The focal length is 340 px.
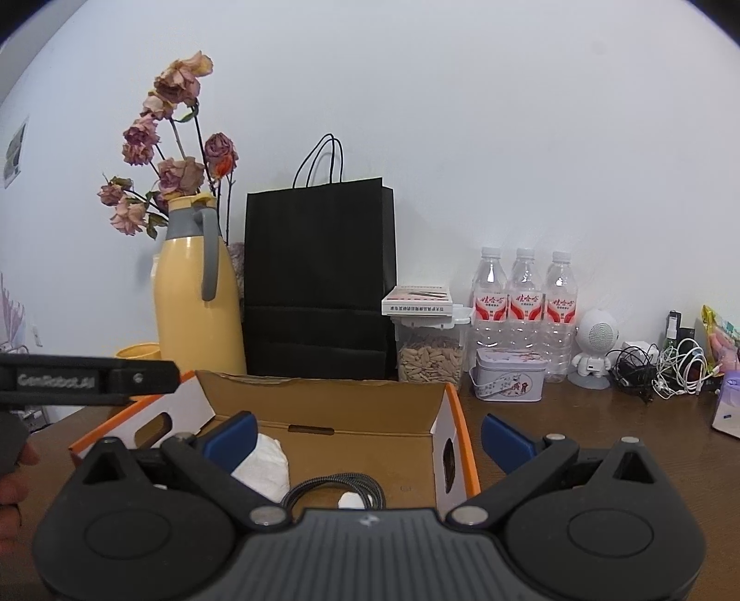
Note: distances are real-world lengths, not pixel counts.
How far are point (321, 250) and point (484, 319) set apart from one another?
0.942ft

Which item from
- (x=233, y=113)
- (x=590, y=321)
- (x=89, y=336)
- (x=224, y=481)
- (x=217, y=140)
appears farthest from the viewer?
(x=89, y=336)

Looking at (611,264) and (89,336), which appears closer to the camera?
(611,264)

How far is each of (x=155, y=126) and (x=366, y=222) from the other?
39.9cm

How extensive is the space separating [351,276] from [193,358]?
27.0 centimetres

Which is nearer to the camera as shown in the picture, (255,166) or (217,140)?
(217,140)

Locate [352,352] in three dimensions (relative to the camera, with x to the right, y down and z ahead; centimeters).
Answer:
(-2.9, 3.0, 54.5)

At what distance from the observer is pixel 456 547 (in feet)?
0.155

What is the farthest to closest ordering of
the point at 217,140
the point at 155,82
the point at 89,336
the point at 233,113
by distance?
the point at 89,336, the point at 233,113, the point at 217,140, the point at 155,82

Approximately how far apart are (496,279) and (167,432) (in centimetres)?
53.8

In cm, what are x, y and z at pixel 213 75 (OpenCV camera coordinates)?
(-38.3, -63.0, 59.8)

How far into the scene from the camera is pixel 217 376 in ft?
1.350

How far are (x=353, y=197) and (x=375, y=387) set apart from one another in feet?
0.951

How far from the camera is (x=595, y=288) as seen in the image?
0.539 meters

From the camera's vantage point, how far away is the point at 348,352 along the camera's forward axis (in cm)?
54.6

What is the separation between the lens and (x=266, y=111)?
1.963ft

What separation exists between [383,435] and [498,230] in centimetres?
40.4

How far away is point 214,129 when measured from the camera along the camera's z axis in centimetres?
63.2

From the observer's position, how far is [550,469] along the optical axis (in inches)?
2.75

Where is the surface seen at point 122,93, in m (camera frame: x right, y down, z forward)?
(-0.779, -0.754, 0.661)

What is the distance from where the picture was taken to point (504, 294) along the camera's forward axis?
543 millimetres

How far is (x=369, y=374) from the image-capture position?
1.783ft
